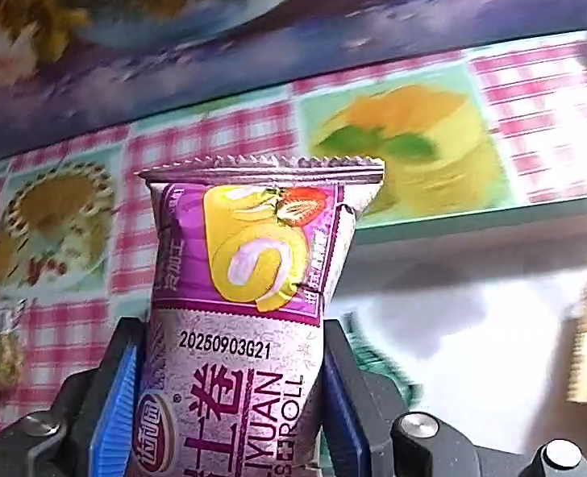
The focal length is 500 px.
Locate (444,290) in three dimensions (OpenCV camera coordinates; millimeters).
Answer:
(75, 26, 237)

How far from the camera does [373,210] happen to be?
0.270m

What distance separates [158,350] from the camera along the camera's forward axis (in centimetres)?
10.1

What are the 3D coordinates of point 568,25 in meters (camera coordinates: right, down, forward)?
(0.198, -0.141, 0.285)

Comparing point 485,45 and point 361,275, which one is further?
point 485,45

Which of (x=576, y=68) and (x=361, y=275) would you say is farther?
(x=576, y=68)

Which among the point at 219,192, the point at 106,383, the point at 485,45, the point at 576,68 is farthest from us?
the point at 485,45

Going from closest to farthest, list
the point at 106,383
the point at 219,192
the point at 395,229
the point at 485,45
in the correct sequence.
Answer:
1. the point at 106,383
2. the point at 219,192
3. the point at 395,229
4. the point at 485,45

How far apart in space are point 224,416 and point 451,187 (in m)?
0.207

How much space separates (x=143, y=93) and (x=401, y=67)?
0.595 ft

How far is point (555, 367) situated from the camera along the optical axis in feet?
0.675

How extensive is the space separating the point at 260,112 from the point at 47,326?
0.199m

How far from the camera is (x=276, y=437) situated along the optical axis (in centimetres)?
9.5

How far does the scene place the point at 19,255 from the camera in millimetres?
318

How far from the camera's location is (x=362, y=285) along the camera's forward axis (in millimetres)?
249

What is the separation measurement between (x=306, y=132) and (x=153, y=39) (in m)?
0.120

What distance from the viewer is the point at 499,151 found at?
0.266 metres

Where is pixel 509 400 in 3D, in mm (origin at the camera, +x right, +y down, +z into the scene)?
(101, 75, 206)

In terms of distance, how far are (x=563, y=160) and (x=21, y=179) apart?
0.389m

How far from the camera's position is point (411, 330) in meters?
0.233

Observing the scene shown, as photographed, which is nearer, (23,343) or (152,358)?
(152,358)

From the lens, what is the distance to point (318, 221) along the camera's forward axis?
11.0 cm

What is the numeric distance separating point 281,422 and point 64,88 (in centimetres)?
31.9
